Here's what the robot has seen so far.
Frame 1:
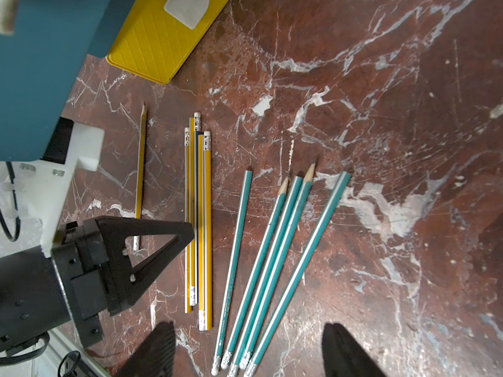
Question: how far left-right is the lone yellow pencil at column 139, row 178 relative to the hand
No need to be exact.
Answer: The lateral shift required before the jaws line up with the lone yellow pencil at column 139, row 178 is 14 centimetres left.

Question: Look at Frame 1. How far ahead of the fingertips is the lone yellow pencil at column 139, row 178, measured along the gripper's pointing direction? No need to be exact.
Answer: Along where the gripper points, the separation between its tips and the lone yellow pencil at column 139, row 178 is 24 centimetres.

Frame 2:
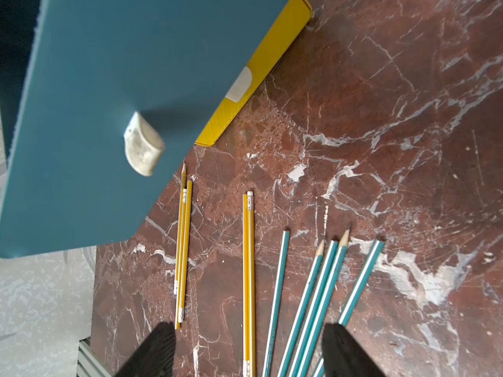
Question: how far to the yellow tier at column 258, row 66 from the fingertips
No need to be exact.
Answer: Measured from the fingertips, the yellow tier at column 258, row 66 is 25 centimetres away.

